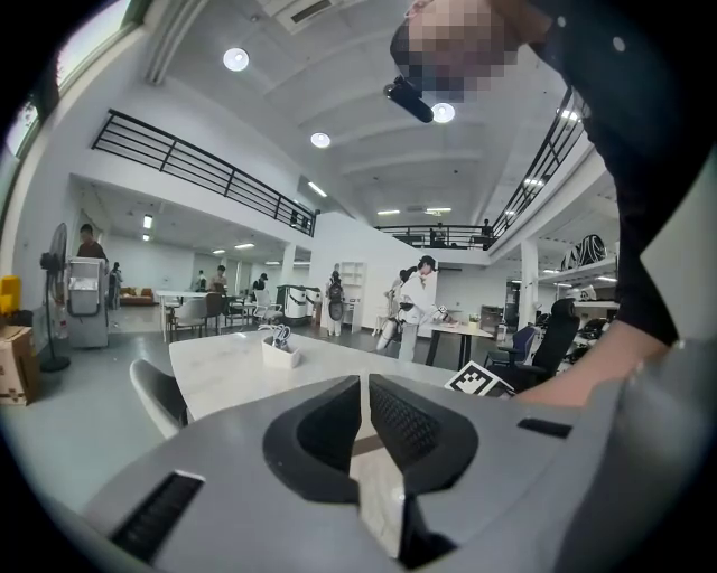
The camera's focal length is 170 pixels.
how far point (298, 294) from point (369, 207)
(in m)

6.27 m.

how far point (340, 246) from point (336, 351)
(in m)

4.41 m.

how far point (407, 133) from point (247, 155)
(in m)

4.49 m.

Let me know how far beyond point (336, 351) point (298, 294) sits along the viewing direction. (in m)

3.34 m.

